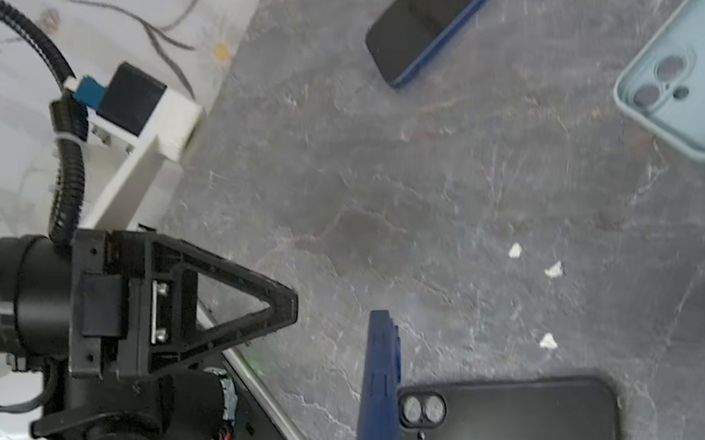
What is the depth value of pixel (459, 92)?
15.8 inches from the camera.

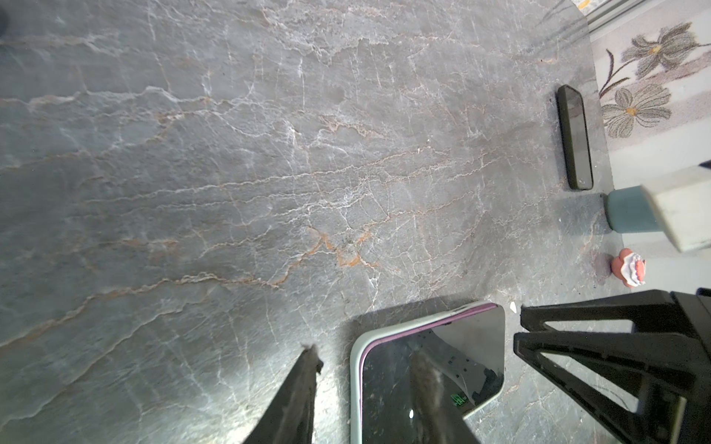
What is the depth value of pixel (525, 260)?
10.9 inches from the camera.

